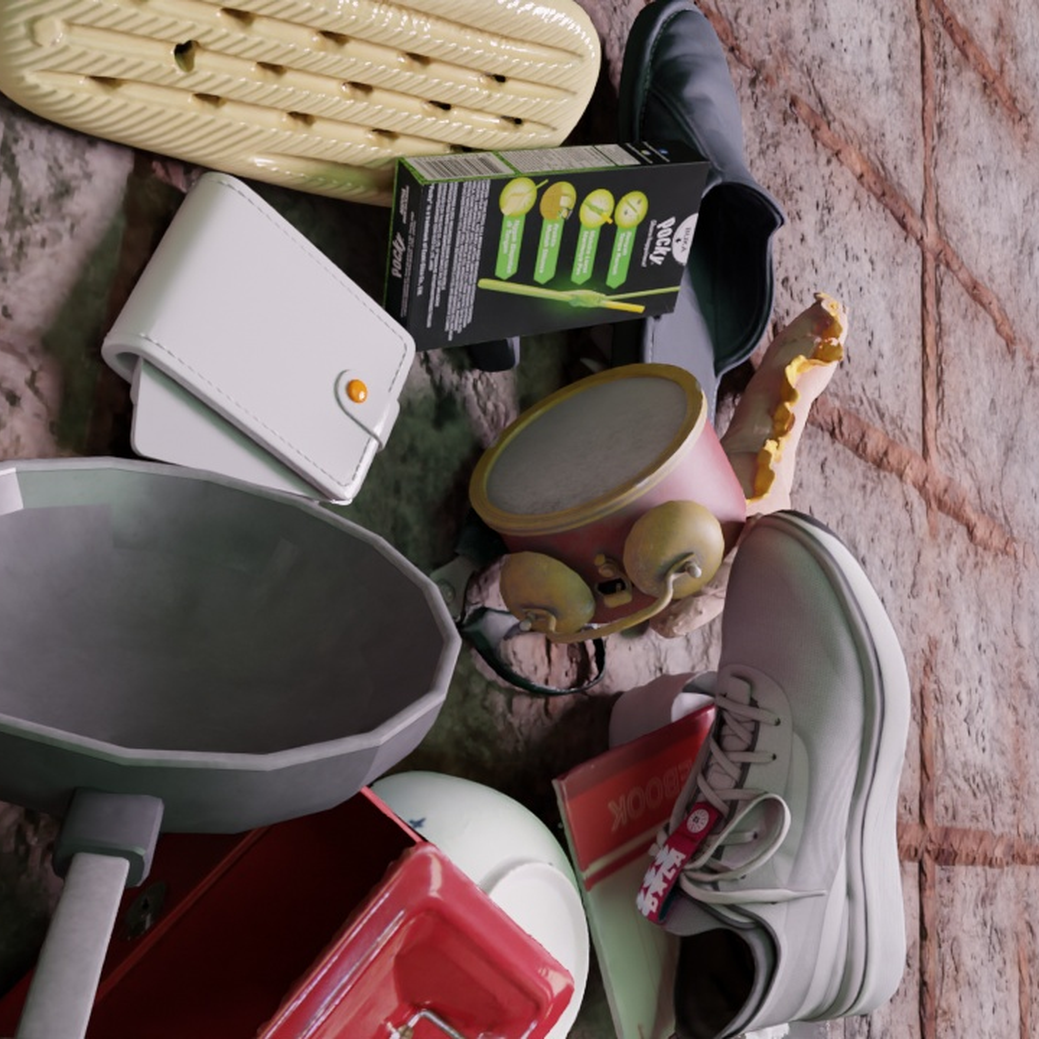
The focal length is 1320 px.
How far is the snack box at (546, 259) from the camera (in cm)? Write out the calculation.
Endpoints: (388, 253), (695, 231)
Real span ≈ 14.0 cm
Apparent span = √((695 − 388)² + (253 − 231)²) = 308 px
Distance = focal length × real span / apparent span = 1320 × 14.0 / 308 = 60.0 cm
